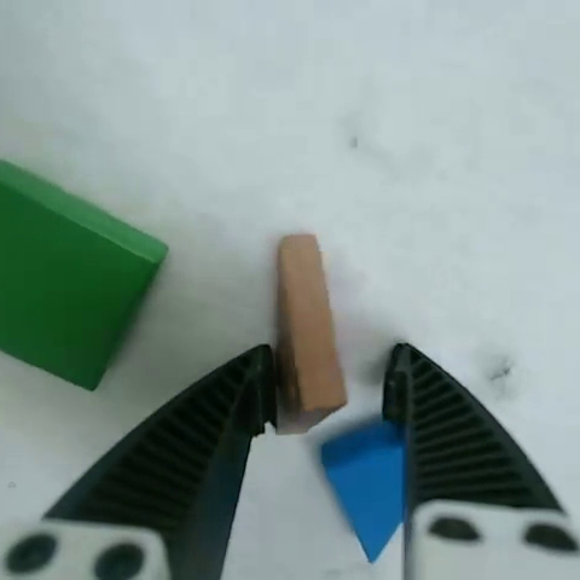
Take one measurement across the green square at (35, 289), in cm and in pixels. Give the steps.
Actual size ≈ 3.6 cm
Opposite edges: (6, 352), (79, 199)
Apparent size = √((79 − 6)² + (352 − 199)²) = 170 px
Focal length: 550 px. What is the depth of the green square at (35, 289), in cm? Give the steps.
Distance = focal length × actual size / apparent size = 550 × 3.6 / 170 = 11.6 cm
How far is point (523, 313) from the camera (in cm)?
11.9
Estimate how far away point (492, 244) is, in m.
0.113
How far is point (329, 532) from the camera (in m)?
0.145
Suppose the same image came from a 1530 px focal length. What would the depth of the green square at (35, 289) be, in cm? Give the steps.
Distance = focal length × actual size / apparent size = 1530 × 3.6 / 170 = 32.4 cm
